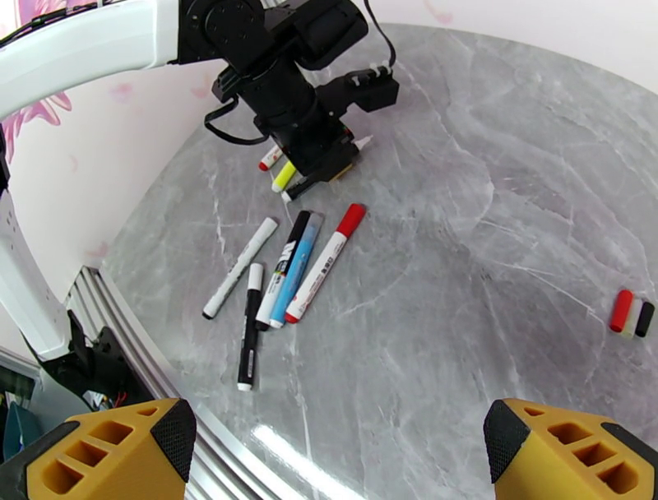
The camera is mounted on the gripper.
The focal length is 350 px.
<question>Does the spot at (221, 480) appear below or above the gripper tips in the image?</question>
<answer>below</answer>
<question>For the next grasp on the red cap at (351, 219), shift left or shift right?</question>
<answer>right</answer>
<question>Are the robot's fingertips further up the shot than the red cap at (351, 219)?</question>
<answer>no</answer>
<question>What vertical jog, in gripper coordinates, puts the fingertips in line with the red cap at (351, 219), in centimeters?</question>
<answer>5.6 down</answer>
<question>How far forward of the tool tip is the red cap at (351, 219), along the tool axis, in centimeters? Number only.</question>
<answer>29.2</answer>
